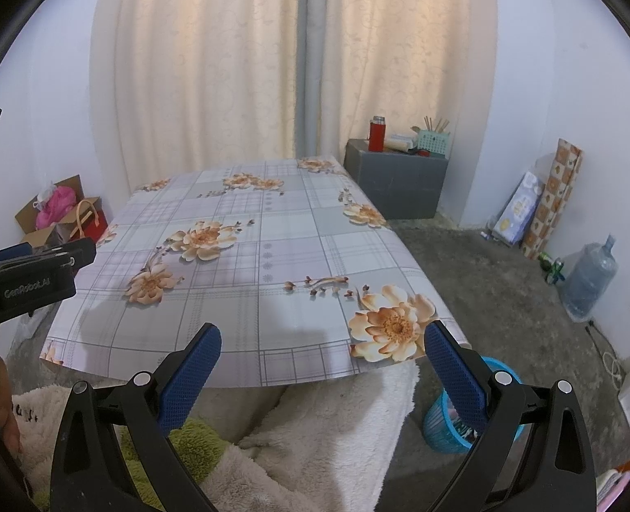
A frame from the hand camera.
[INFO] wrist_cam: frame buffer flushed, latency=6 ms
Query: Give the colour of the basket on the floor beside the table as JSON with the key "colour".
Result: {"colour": "blue"}
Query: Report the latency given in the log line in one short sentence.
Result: The logged latency is 6 ms.
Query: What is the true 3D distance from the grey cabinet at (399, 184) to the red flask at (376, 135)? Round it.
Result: 11 inches.
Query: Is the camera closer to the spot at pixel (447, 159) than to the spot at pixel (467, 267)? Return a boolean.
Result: False
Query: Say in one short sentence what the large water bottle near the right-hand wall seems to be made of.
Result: It seems to be made of clear plastic.
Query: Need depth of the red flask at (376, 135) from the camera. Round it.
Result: 41 inches.
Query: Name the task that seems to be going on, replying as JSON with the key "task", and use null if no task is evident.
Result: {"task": null}
